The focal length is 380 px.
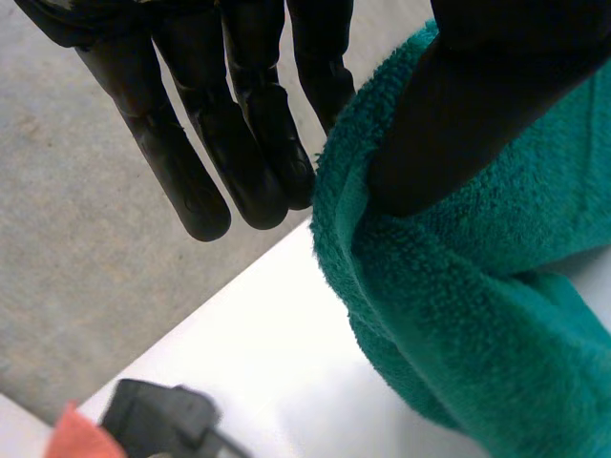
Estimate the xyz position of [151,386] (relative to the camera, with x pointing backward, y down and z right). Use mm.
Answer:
(-468, 195, -195)

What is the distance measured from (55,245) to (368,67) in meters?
0.681

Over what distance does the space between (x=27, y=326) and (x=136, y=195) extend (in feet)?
0.927

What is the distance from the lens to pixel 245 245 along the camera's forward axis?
0.754 meters

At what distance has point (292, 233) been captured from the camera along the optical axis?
0.772 meters

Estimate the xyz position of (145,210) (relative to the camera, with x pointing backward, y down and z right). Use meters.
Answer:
(-0.664, -0.039, -0.286)

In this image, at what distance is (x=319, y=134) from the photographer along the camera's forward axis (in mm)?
772

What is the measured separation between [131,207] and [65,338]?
0.256 metres

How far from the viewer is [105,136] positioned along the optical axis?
0.617 metres

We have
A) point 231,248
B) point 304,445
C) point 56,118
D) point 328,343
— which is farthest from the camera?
point 231,248

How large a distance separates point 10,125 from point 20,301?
0.921 feet

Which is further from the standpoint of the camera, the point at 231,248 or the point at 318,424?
the point at 231,248

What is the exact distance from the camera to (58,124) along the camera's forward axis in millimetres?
588

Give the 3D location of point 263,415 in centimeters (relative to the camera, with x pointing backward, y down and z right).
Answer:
(-39.8, 19.6, -4.6)

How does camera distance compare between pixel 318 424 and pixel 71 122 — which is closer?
pixel 318 424

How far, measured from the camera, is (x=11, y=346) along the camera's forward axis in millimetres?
619

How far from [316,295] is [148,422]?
252 mm

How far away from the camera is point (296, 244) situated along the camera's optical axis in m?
0.711

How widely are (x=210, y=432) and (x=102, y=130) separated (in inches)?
19.59

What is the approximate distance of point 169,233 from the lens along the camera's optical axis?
688 mm

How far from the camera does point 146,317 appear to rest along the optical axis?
699 millimetres

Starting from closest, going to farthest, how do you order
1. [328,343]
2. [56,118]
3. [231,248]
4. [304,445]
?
[304,445], [328,343], [56,118], [231,248]
